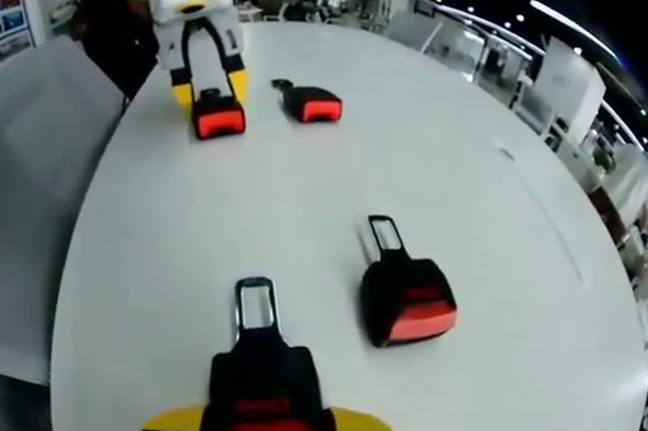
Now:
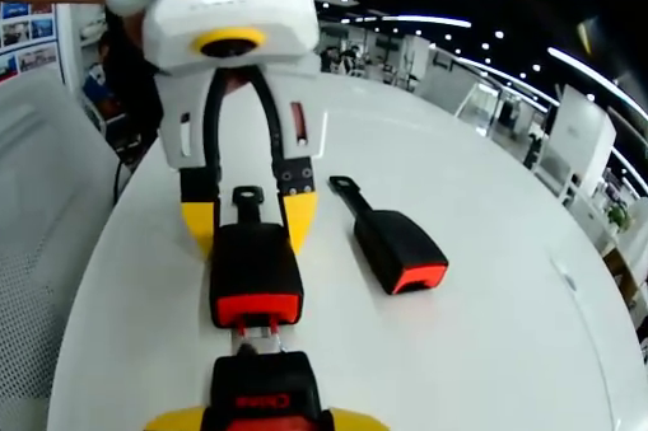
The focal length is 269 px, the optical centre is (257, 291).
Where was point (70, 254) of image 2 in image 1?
[95, 143]
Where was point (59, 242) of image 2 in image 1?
[87, 135]
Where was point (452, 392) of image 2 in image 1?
[352, 163]
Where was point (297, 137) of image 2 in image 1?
[231, 46]
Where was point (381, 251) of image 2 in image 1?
[293, 100]
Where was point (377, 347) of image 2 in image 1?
[292, 142]
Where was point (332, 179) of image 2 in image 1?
[274, 82]
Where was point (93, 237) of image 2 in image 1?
[109, 135]
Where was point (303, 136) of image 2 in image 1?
[235, 45]
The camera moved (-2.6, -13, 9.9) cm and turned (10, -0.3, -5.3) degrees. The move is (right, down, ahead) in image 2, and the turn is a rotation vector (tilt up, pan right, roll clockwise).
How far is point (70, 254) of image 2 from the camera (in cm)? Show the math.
Same point in image 1: (95, 143)
Lens distortion: too large to triangulate
Depth by eye ~ 19.8 cm
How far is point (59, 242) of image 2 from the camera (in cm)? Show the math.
Same point in image 1: (87, 135)
Lens distortion: too large to triangulate
Depth by eye ~ 18.6 cm
